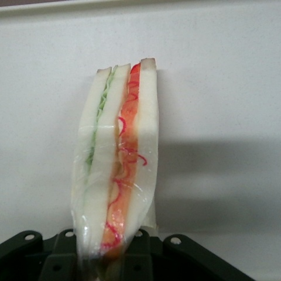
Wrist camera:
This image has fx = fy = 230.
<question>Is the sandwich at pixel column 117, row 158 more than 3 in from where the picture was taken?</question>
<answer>yep</answer>
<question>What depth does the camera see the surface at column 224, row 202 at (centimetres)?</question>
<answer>21 cm</answer>
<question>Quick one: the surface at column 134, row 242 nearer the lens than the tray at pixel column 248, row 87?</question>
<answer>yep</answer>
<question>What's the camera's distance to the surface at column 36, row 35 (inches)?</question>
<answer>8 in</answer>
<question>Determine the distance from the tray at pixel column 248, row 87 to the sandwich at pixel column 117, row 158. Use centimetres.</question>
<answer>14 cm</answer>
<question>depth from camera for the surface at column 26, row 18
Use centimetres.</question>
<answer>19 cm</answer>
